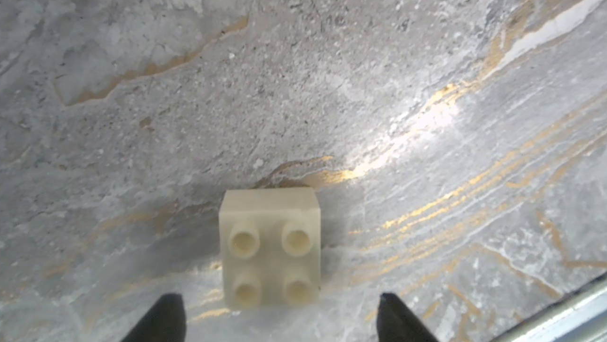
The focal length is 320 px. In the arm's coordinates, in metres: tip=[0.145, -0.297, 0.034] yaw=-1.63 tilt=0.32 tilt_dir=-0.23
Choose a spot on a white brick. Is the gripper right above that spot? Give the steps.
White brick: pixel (271, 247)
Where the gripper would land: (279, 293)
Error right in the picture: about -0.003 m
Error up in the picture: about 0.015 m
Picture right, in the arm's axes = (cos(yaw), sin(yaw)) = (cos(-1.63), sin(-1.63)) = (-0.059, -0.998)
Picture up, in the arm's axes = (-sin(yaw), cos(yaw)) = (0.998, -0.059)
Move = error right * picture right + error up * picture up = -0.003 * (-0.059, -0.998) + 0.015 * (0.998, -0.059) = (0.015, 0.002) m
Goal = tip + move = (0.145, -0.297) + (0.015, 0.002) = (0.160, -0.295) m
Distance to move = sqrt(0.015^2 + 0.002^2) = 0.015 m
Lined up (within 0.02 m)? 0.015 < 0.02, so yes
